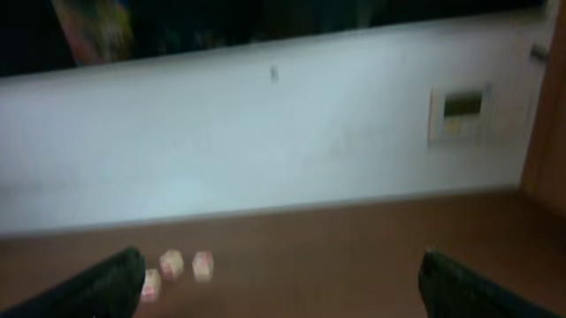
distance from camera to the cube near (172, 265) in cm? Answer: ~44.3 cm
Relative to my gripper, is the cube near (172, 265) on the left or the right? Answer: left
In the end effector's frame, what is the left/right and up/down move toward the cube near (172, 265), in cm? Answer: left 17.0 cm, down 26.5 cm
